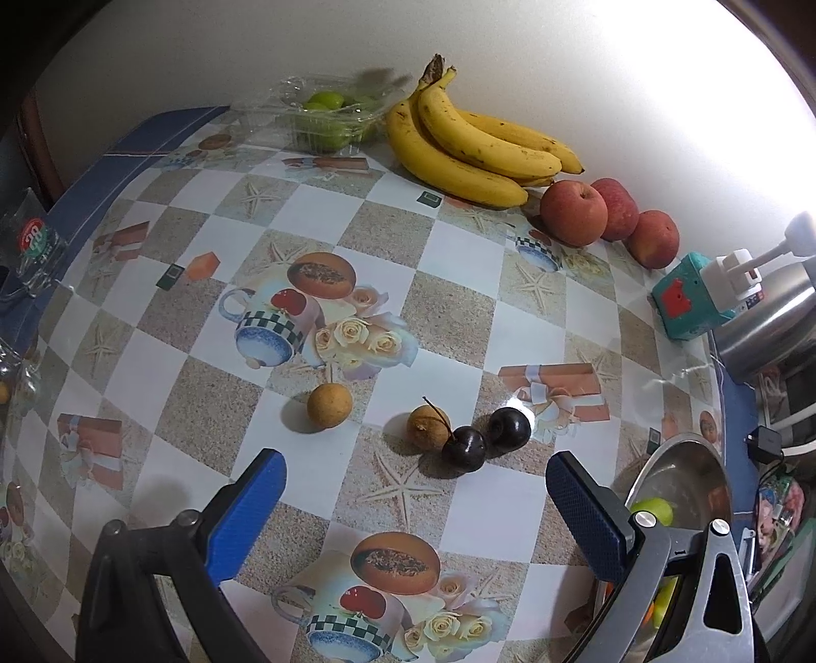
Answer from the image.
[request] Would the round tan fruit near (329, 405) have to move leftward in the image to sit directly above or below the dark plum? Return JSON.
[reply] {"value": "no"}
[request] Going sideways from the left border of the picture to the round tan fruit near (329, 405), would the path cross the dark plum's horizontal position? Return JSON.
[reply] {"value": "no"}
